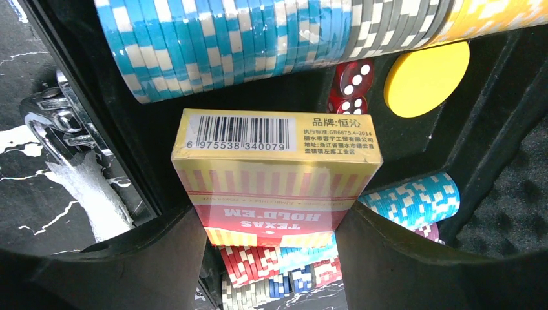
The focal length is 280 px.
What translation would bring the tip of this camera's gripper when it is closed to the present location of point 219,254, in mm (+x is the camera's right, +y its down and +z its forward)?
(-29, 47, 36)

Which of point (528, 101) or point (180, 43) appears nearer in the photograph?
point (180, 43)

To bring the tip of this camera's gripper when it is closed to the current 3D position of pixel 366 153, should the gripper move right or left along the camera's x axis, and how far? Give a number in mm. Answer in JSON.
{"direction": "right", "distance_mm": 36}

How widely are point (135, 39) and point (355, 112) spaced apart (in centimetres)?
9.9

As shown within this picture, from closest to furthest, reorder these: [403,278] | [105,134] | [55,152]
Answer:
1. [403,278]
2. [105,134]
3. [55,152]

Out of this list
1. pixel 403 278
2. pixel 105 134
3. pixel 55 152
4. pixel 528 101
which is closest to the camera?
pixel 403 278

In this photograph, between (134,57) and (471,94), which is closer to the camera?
(134,57)

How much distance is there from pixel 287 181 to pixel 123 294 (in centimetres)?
5.5

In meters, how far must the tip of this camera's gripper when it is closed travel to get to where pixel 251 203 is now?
0.04

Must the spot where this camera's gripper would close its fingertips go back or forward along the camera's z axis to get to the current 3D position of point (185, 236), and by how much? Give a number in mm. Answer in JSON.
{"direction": "back", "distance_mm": 41}

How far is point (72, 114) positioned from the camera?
9.2 centimetres

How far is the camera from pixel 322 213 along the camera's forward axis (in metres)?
0.12

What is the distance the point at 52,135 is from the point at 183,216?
0.221 feet

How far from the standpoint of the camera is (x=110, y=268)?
5.9 centimetres

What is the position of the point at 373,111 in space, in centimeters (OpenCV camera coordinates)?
(5.9, -2.8, 16.6)

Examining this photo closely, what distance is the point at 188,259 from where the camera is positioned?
0.367 feet

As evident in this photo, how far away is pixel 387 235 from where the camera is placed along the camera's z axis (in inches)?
3.32

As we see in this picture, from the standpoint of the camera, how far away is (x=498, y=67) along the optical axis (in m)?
0.15

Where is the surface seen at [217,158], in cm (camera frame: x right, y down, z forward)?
(-1.7, 0.0, 8.4)

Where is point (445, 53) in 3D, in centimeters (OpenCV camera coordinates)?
(9.0, -5.5, 14.6)

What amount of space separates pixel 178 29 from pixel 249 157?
39 millimetres

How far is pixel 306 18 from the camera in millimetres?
79

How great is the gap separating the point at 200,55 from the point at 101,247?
0.189 ft

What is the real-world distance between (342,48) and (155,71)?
57 mm

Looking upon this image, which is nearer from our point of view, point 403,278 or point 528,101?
point 403,278

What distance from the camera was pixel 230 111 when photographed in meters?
0.09

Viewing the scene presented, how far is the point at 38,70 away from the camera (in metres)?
0.11
